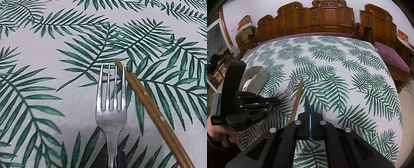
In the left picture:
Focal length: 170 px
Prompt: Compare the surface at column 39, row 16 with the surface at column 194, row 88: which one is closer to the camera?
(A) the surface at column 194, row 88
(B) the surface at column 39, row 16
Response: A

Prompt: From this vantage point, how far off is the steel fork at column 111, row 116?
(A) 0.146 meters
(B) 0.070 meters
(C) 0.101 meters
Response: A

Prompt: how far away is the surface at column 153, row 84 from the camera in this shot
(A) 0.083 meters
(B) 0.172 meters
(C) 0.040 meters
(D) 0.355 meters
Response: B

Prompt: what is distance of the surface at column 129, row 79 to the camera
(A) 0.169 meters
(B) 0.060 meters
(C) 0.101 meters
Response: A

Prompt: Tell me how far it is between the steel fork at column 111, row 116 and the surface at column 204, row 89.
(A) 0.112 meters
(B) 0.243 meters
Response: A

